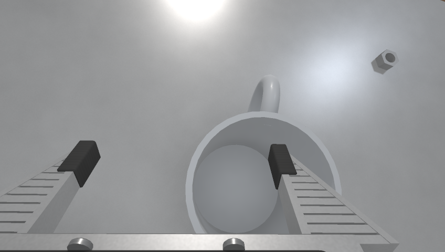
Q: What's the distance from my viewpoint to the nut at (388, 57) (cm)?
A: ~23.2 centimeters.
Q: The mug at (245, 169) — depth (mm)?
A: ~188 millimeters.
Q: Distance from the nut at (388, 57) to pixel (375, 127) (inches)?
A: ~3.0 inches.
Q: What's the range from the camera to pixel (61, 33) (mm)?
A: ~204 millimeters.
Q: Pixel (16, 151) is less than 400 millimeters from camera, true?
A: Yes.
